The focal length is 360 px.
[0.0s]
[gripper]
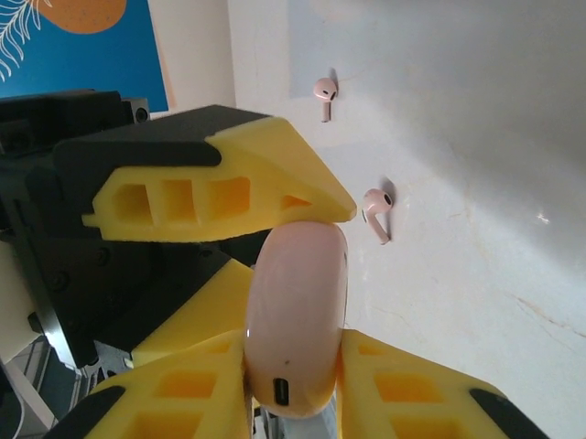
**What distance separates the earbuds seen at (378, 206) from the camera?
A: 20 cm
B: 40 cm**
A

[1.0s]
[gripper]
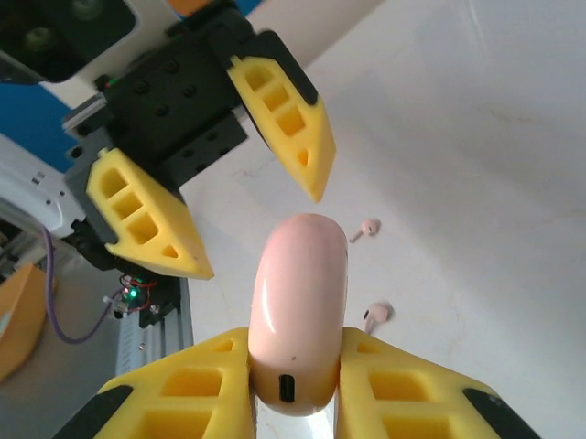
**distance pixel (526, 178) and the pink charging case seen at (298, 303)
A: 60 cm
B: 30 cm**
B

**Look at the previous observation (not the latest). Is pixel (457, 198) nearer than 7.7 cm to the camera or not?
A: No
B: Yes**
A

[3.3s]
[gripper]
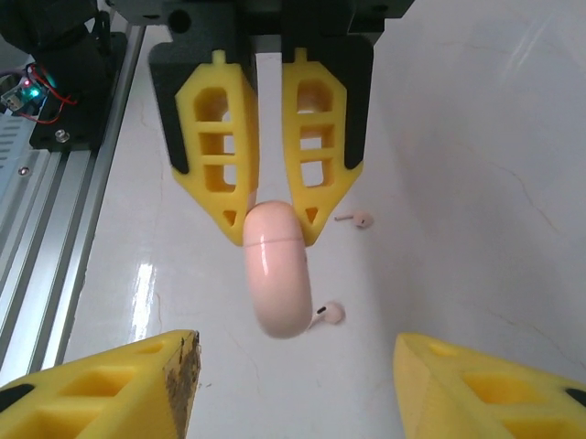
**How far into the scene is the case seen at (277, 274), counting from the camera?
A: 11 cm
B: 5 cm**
A

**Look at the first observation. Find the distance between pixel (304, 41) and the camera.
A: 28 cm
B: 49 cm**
A

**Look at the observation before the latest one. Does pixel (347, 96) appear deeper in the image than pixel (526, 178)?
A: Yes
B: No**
A

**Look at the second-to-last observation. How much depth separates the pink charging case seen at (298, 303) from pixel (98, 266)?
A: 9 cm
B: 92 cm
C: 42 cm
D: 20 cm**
C

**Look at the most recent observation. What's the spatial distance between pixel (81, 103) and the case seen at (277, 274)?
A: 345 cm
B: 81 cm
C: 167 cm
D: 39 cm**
D

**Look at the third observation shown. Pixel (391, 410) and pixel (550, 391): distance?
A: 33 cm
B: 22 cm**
B

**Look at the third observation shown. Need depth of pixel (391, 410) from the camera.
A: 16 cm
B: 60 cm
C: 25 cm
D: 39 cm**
C

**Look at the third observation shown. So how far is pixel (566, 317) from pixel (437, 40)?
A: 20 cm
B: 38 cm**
B

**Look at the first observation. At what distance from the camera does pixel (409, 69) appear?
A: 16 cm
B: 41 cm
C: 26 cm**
A

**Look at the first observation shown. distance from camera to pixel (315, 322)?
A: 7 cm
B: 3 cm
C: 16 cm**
A

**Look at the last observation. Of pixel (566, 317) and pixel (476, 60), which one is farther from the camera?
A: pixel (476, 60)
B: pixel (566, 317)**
A

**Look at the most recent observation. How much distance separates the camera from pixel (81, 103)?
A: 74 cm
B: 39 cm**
B

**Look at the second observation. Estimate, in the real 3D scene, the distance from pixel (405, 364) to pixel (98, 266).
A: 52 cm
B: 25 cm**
A

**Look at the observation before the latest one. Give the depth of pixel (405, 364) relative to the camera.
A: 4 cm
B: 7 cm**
B

